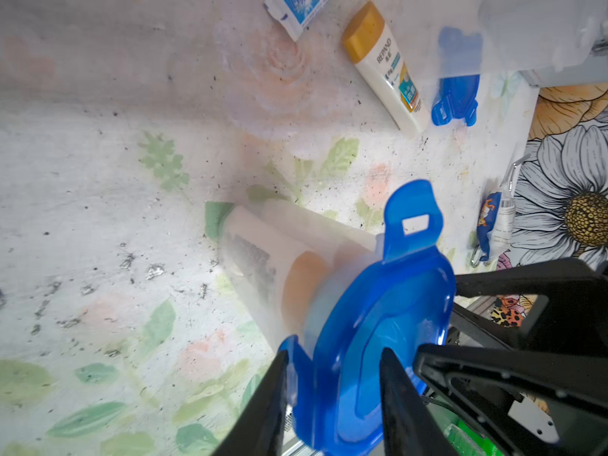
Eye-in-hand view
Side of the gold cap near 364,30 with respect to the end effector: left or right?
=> Pretty sure it's right.
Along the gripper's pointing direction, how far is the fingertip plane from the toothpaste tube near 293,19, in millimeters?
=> Estimated 159 mm.
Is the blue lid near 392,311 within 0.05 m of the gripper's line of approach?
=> yes
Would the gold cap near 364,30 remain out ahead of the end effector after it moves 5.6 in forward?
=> yes
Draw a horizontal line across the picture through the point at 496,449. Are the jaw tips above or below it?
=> The jaw tips appear above the point at 496,449 in the picture.
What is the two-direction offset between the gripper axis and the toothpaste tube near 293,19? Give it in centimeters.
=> Shift 3.1 cm to the left and 12.5 cm up.
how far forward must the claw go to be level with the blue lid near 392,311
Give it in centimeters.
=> It's 0.8 cm.
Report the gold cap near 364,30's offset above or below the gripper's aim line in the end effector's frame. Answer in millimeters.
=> The gripper's vertical error to the gold cap near 364,30, expressed in its own frame, is 123 mm up.
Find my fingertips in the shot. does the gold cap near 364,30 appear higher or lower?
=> The gold cap near 364,30 is higher in the shot.
